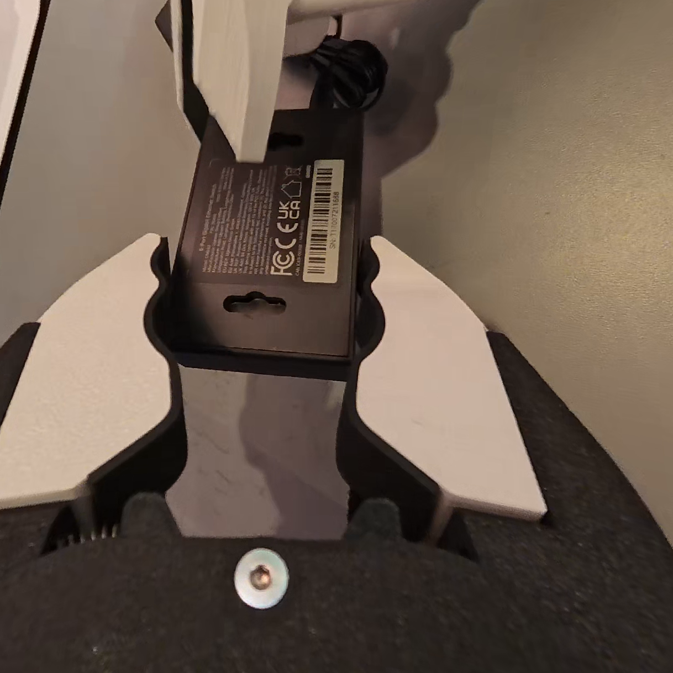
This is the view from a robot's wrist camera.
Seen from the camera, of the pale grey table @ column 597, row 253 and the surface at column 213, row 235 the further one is the pale grey table @ column 597, row 253.
